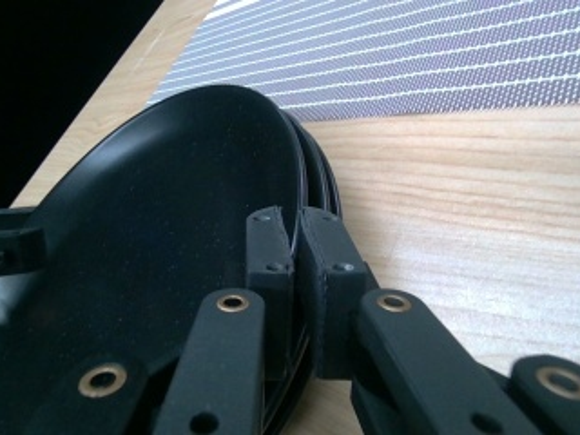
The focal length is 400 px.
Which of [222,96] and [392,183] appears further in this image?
[222,96]

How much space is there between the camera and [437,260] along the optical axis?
0.14 meters

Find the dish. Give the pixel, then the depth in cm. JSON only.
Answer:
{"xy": [147, 252], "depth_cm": 20.7}

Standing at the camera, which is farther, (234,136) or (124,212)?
(124,212)

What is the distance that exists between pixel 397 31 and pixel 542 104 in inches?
3.91

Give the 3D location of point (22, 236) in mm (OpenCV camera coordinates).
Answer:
(-143, 10, 199)

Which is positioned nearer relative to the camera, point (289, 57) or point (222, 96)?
point (222, 96)

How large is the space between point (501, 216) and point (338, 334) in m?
0.09

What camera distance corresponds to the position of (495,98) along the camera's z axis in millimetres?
167

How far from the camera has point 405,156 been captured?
175 millimetres

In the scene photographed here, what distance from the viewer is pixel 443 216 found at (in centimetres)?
15.1

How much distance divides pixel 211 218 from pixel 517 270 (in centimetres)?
12.8

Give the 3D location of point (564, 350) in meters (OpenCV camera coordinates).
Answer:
(0.074, 0.036, 0.112)

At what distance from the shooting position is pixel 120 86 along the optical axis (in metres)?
0.45

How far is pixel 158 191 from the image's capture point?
0.22 metres

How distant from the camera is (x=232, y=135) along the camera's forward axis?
193 millimetres

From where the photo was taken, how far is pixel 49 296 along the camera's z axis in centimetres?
21.7

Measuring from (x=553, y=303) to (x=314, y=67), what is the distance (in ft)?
0.61
